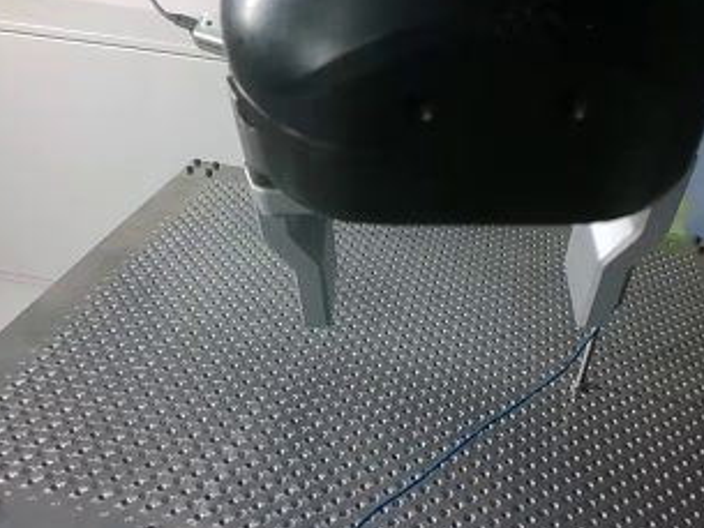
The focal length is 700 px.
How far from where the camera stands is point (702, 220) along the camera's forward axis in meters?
1.13

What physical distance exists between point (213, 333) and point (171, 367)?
6.6 cm

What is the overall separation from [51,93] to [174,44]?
33.2 cm

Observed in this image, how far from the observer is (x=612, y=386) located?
71.6cm

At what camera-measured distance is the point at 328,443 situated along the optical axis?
628mm

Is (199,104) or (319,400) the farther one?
(199,104)

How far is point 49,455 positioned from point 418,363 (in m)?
0.35

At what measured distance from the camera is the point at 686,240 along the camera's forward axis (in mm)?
1009

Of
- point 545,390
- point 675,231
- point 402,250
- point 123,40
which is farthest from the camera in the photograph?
point 123,40

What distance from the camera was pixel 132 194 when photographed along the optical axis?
5.777 feet

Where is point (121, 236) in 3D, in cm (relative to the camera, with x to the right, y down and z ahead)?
(-29.3, -3.5, 92.1)

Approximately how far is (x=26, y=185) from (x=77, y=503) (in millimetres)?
1448

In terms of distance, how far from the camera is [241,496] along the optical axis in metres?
0.57

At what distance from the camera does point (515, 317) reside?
0.82 meters

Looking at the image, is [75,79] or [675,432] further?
[75,79]

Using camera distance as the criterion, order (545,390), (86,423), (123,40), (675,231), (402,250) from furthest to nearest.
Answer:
(123,40)
(675,231)
(402,250)
(545,390)
(86,423)

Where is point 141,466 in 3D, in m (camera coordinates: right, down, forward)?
(-0.175, 0.170, 0.596)

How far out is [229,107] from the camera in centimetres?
158.3

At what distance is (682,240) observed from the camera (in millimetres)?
1008

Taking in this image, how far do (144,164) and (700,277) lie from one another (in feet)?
4.16

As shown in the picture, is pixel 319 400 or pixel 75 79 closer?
pixel 319 400

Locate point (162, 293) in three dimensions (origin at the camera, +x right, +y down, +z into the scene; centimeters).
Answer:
(-21.5, 3.5, 81.7)

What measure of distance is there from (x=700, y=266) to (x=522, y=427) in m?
0.46
